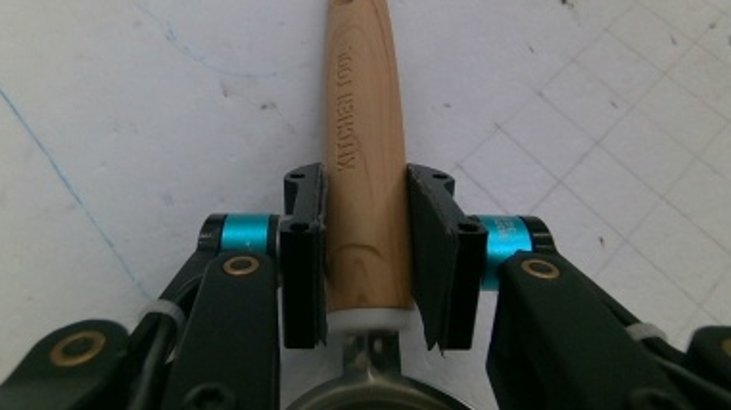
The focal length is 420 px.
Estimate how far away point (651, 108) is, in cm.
13.5
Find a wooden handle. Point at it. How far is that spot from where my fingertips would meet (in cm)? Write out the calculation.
Where the fingertips would meet: pixel (360, 207), depth ≈ 11.4 cm
Wooden handle: pixel (365, 154), depth ≈ 9.1 cm
Forward = object depth − fingertip depth = 9.1 − 11.4 = -2.3 cm
Right of the fingertips ≈ -0.1 cm
Down from the fingertips ≈ -1.3 cm
Straight-line distance = √(forward² + right² + down²) = √((-2.3)² + (-0.1)² + (-1.3)²) = 2.6 cm
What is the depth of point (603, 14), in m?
0.149
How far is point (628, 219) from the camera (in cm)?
12.2
